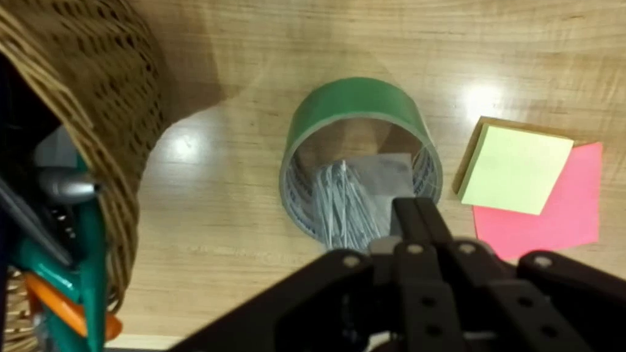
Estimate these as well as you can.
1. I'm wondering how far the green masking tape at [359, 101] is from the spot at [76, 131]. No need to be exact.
12 cm
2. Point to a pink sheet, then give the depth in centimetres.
[567, 223], 28 cm
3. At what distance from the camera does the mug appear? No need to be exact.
not in view
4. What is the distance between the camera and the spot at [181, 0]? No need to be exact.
23 cm
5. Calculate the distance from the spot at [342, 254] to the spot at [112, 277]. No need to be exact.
9 cm
